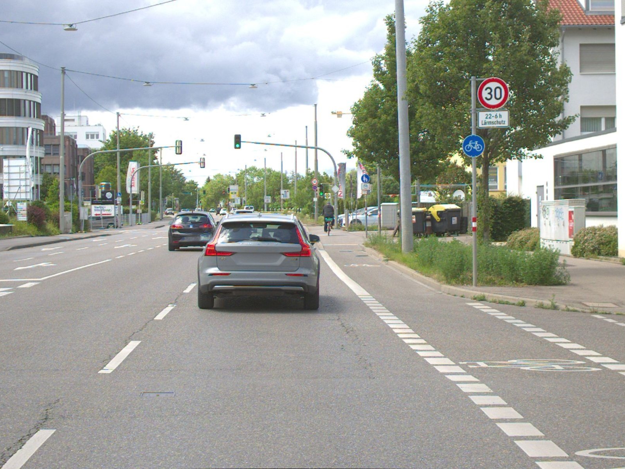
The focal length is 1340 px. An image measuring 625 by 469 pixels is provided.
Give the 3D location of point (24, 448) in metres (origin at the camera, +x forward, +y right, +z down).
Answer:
(8.40, -1.82, 1.34)

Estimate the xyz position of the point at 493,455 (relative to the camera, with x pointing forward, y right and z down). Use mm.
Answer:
(8432, 1133, 1378)

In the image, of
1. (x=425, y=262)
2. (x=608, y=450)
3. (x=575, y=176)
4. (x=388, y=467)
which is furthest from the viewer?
(x=575, y=176)

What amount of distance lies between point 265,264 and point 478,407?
909 centimetres

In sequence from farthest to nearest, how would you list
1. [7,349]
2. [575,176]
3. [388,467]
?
[575,176] → [7,349] → [388,467]

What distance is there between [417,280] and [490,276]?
2477 millimetres

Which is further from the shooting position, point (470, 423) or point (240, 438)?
point (470, 423)

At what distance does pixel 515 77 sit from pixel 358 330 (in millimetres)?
12756

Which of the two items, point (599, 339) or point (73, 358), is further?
point (599, 339)

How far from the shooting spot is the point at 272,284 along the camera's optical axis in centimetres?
1902

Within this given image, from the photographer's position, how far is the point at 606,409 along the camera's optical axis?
33.4 feet

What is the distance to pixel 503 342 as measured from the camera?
15.4 metres

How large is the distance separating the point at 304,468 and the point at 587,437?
7.22 ft

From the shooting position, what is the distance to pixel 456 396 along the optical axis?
10.8 m

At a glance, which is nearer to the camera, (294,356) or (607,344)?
(294,356)

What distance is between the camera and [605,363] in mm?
13385

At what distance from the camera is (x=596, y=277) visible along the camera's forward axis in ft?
90.0

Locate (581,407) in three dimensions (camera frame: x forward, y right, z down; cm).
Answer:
(1037, 208, 132)

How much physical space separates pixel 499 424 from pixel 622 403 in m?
1.52

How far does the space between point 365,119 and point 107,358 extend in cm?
3729

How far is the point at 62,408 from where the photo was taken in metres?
10.0

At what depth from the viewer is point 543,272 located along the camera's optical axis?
26.1m

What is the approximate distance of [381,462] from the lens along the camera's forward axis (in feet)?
26.7
